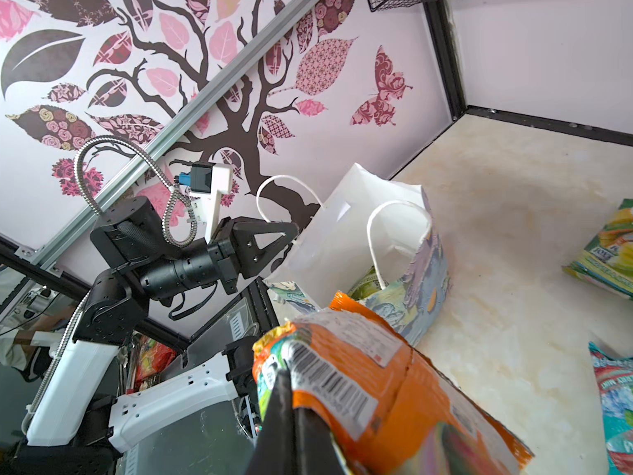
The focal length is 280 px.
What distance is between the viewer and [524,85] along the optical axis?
0.63 m

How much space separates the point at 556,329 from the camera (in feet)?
1.40

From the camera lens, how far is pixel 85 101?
0.47 m

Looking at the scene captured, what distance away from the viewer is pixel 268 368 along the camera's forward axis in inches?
3.61

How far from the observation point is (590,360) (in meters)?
0.39

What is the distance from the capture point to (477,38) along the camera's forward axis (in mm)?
644

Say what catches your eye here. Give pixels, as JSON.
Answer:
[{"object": "orange-yellow snack packet", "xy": [387, 375]}]

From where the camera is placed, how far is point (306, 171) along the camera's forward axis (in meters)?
0.73

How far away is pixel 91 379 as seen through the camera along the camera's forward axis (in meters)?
0.35

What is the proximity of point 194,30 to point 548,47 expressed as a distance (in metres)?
0.67

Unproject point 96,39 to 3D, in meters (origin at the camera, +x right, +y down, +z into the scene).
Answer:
(-0.386, -0.325, 0.437)

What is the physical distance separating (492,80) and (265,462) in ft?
2.80

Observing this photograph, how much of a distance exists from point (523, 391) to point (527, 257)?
0.649 feet

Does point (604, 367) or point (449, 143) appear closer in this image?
point (604, 367)

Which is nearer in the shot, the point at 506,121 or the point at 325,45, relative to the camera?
the point at 325,45

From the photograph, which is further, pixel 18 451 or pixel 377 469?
pixel 18 451

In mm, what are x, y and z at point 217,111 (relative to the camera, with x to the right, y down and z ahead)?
(-216, -256, 571)

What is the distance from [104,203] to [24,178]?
142 mm
